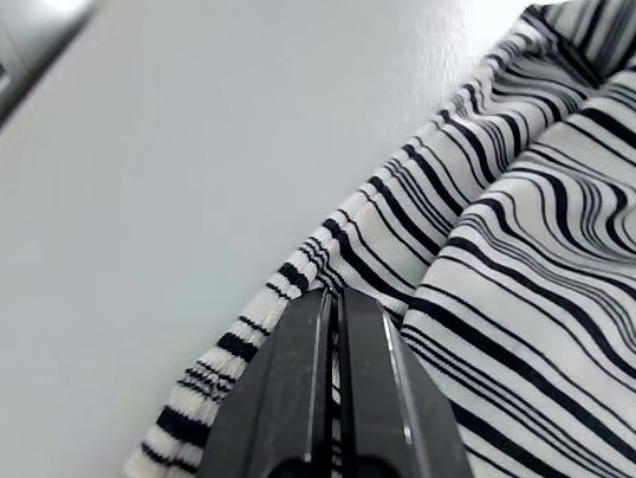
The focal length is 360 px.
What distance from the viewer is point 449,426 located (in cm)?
5.5

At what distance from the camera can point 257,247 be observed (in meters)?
0.107

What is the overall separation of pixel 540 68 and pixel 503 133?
0.120 ft

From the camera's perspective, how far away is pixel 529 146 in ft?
0.378

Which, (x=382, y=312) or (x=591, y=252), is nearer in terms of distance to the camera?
(x=382, y=312)

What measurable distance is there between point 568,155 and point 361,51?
0.265 feet

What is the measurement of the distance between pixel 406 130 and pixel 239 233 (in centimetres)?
7.0

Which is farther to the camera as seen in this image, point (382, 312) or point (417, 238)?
point (417, 238)

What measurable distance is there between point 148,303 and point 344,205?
6.2cm

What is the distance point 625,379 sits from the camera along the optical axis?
95 mm

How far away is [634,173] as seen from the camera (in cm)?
10.9

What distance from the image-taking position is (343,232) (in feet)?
0.339

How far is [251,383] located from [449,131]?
9.7 centimetres

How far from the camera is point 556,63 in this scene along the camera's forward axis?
5.16 inches

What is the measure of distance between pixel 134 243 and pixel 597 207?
0.138 metres

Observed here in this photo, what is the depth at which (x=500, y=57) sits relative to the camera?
0.438ft

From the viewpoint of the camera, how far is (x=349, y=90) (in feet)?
0.435

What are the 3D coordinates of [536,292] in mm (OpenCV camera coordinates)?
(61, 15, 96)

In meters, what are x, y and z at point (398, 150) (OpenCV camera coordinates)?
(0.026, -0.028, 0.117)

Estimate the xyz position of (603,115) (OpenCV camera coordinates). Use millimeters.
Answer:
(90, -39, 112)
